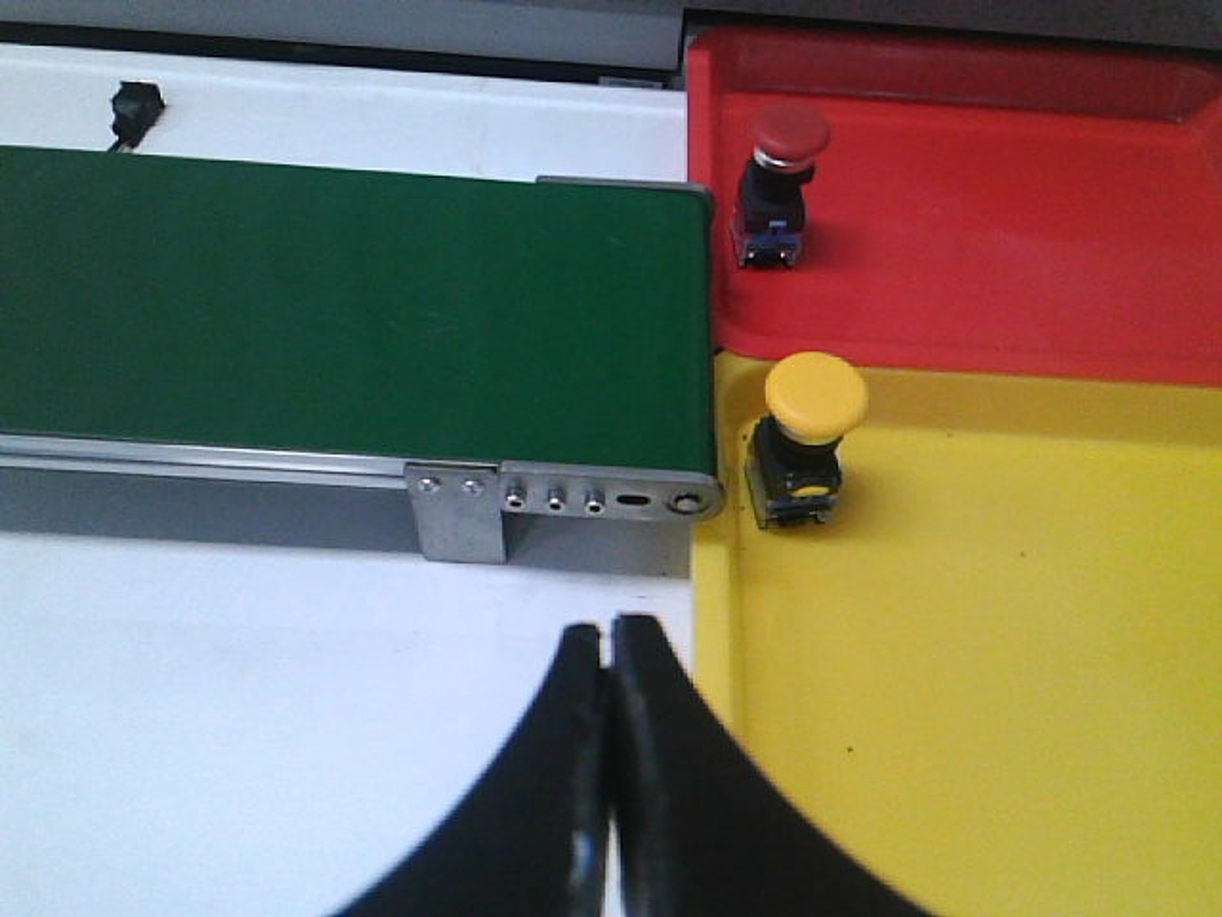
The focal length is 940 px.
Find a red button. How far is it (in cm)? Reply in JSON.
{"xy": [787, 138], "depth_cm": 42.8}
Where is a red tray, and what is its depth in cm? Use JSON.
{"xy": [1032, 230], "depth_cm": 50.7}
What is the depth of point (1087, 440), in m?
0.43
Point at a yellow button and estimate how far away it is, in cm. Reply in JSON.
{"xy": [816, 396], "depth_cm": 34.1}
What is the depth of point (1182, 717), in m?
0.35
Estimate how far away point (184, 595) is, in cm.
37.1
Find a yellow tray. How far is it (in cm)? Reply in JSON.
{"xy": [993, 669], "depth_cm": 36.1}
